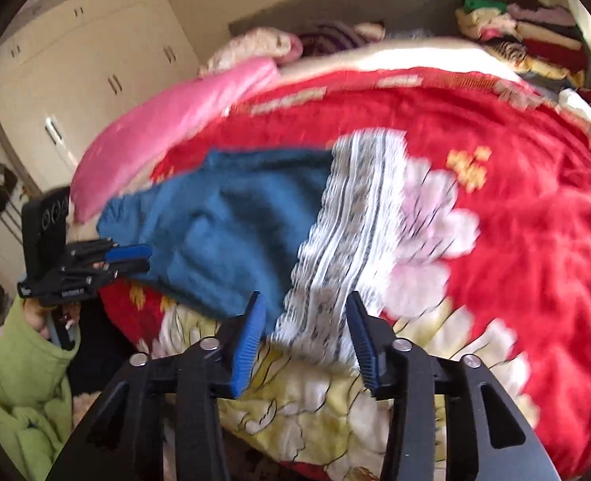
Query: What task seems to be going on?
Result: Handling or folding pants on a bed
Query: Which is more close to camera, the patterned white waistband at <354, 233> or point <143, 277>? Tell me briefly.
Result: Pretty sure it's the patterned white waistband at <354, 233>.
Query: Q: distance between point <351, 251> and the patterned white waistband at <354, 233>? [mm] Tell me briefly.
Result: About 15 millimeters apart.
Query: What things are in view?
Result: Blue pants, floral bedding, pillows, grippers, cabinet, folded clothes
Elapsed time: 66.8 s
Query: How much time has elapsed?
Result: 66.8 s
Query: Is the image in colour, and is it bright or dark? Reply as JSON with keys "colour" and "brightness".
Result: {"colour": true, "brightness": "bright"}
